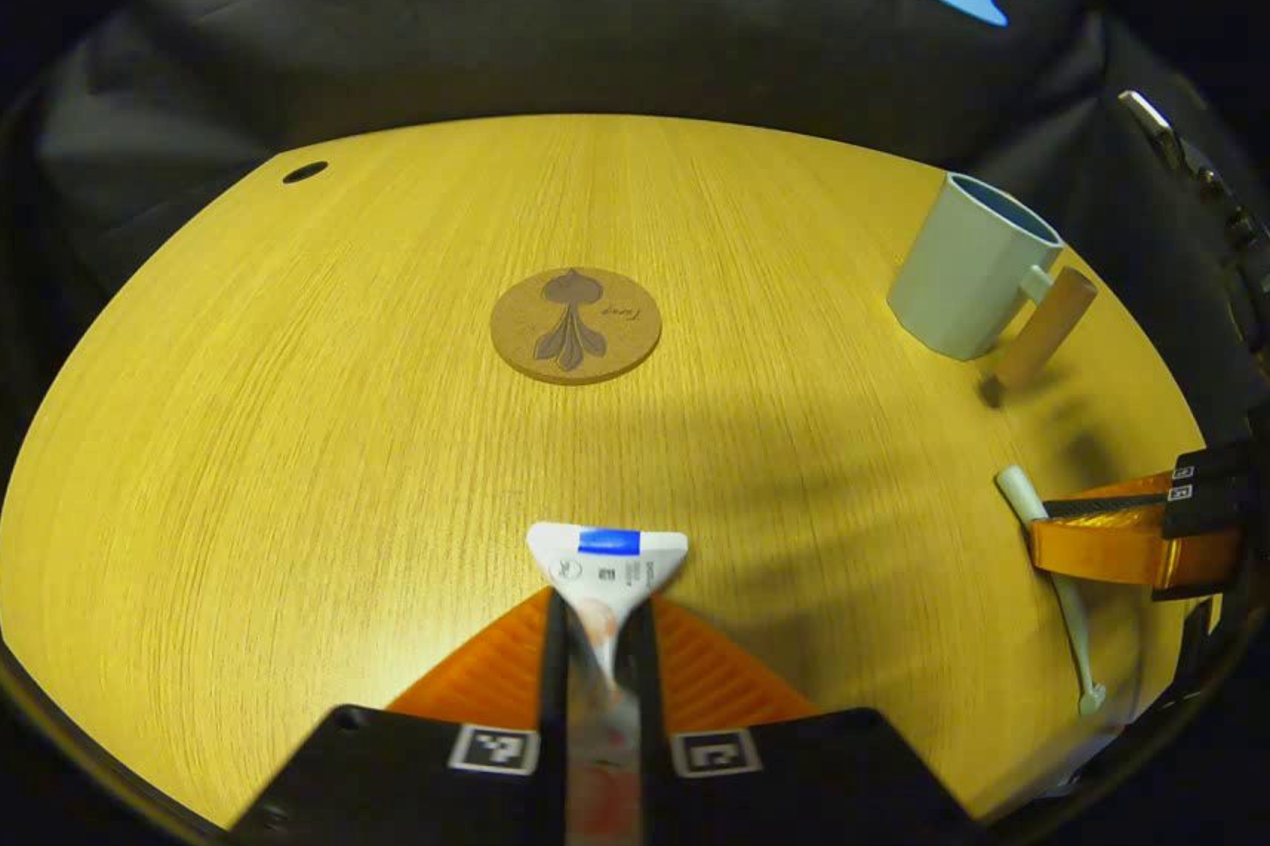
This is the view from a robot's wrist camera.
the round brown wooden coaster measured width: 3.2 in.
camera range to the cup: 6.2 in.
